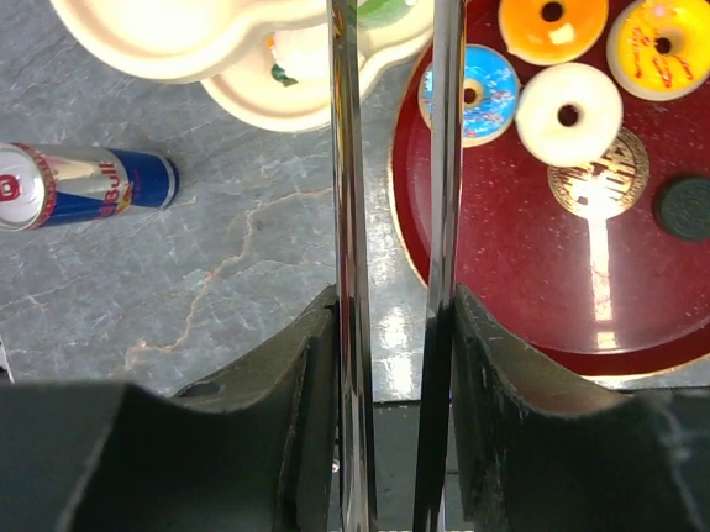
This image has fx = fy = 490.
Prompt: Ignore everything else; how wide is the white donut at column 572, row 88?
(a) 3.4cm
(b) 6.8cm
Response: (b) 6.8cm

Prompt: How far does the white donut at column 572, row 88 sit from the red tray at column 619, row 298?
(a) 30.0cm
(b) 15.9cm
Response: (b) 15.9cm

